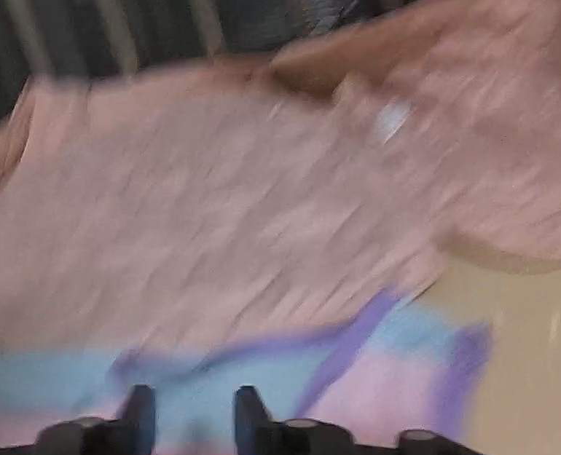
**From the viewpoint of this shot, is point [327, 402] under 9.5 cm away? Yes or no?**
no

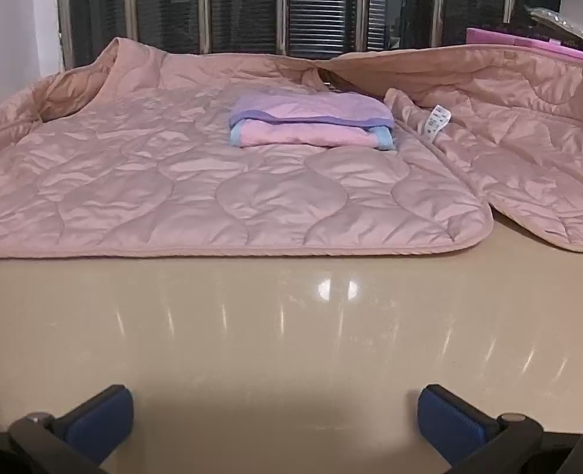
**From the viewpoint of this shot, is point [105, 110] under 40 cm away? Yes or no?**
no

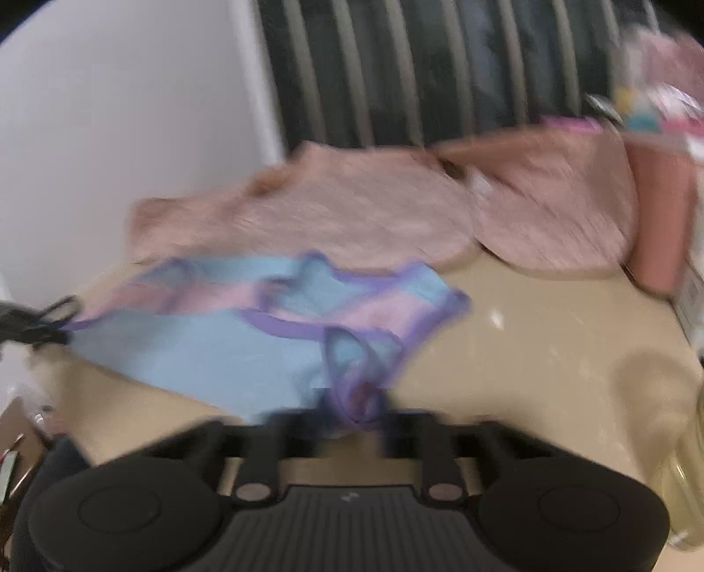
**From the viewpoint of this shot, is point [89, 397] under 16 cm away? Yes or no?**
no

